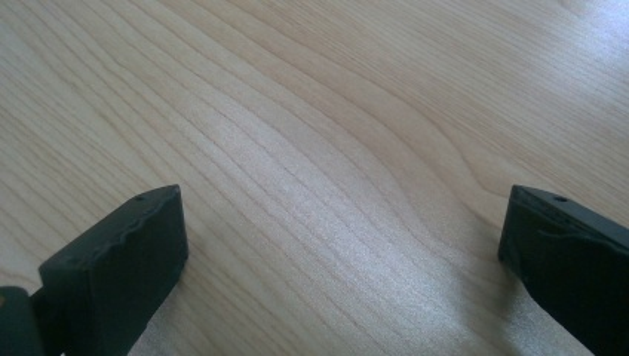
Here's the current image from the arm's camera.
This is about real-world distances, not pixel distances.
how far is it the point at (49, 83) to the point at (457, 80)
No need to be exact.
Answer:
About 0.16 metres apart.
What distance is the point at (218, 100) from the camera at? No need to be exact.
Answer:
I'd estimate 0.12 metres.
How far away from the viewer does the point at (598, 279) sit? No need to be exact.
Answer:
It's about 0.06 metres away.
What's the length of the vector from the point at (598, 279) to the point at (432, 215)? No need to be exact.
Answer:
About 0.04 metres.
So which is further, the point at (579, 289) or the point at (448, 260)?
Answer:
My answer is the point at (448, 260).
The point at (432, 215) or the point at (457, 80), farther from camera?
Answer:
That's the point at (457, 80).
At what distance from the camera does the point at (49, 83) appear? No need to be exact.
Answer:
Roughly 0.13 metres from the viewpoint.
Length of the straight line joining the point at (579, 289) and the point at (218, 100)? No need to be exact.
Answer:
Looks like 0.12 metres.
